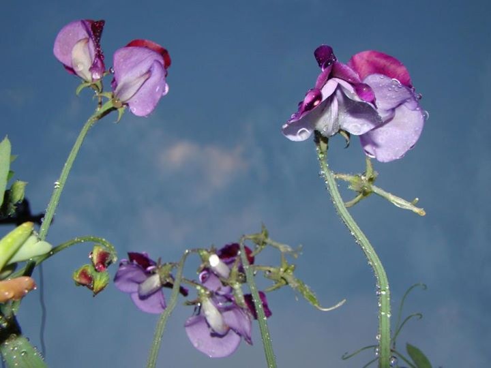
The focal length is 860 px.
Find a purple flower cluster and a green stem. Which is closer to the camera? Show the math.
Purple flower cluster: at (212, 300), depth ≈ 47.0 cm
Green stem: at (63, 178), depth ≈ 40.4 cm
Compare the depths: 40.4 < 47.0
Closer: green stem
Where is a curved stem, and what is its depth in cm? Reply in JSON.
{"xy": [258, 309], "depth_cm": 39.6}
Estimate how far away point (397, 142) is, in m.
0.429
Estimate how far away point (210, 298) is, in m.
0.470
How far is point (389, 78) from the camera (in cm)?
41.5
